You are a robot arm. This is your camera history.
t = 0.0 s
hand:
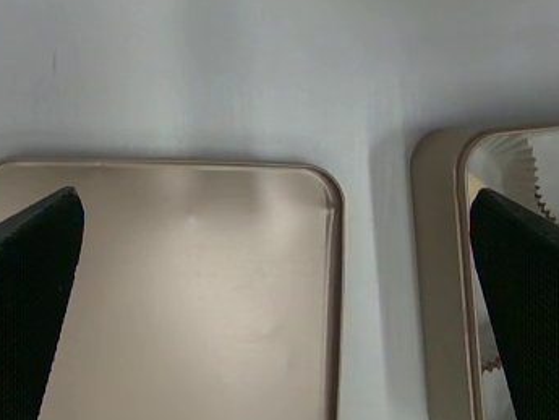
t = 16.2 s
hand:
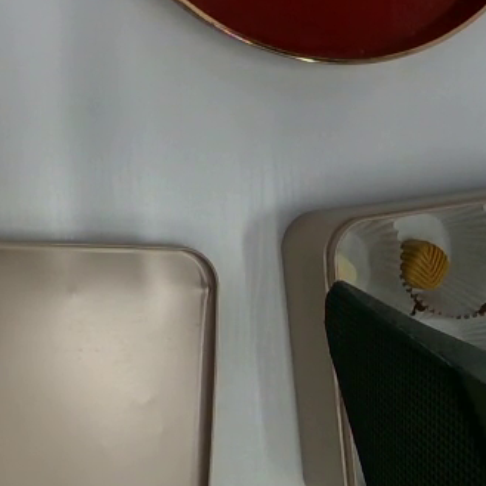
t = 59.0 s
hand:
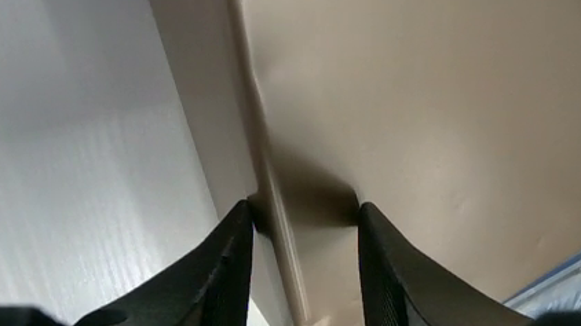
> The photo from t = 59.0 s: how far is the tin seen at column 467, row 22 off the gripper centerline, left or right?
4.1 cm to the right
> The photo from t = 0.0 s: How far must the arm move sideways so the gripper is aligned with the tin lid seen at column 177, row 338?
5.4 cm to the left
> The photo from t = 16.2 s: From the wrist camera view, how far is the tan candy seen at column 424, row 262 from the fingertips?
25.0 cm
